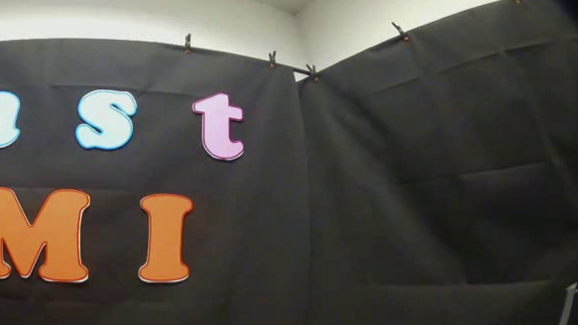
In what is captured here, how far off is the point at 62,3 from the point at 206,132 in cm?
110.8

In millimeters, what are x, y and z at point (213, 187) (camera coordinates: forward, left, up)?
(1096, 264, -101)

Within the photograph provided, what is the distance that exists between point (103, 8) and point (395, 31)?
1539mm

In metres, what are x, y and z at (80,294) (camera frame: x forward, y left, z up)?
(0.743, 0.621, -0.461)

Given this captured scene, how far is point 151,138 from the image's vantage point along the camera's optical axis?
102.8cm

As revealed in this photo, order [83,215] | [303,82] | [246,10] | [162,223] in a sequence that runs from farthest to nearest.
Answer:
1. [246,10]
2. [303,82]
3. [162,223]
4. [83,215]

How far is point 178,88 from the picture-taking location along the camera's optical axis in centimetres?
116.0

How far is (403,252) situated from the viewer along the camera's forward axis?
1.015m

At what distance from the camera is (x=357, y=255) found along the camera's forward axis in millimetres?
1115

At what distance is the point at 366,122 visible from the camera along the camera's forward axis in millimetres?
1278

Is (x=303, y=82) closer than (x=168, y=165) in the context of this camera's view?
No

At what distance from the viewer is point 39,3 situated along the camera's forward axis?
103.6cm

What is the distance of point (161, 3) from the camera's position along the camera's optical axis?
1502 millimetres

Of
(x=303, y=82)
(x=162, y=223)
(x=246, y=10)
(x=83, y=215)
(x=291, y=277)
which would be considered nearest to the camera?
(x=83, y=215)

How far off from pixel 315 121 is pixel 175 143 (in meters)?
0.632

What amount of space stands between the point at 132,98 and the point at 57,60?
14.19 inches

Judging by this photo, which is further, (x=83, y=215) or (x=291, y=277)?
(x=291, y=277)

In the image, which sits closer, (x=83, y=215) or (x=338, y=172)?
(x=83, y=215)

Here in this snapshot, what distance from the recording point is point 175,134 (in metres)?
1.082

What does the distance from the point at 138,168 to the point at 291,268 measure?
27.59 inches

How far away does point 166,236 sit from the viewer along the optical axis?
94.8 centimetres

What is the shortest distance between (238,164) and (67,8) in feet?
4.033

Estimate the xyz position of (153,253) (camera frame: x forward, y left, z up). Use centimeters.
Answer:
(90.8, 42.5, -32.9)
